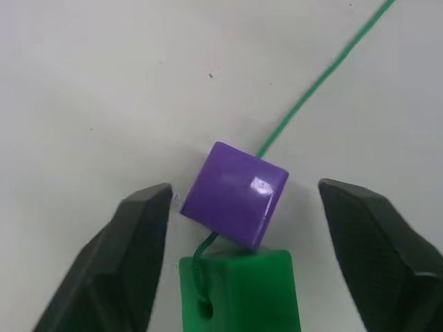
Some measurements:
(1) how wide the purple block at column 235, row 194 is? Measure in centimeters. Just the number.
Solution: 2.9
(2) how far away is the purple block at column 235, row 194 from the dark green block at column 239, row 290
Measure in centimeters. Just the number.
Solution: 3.1
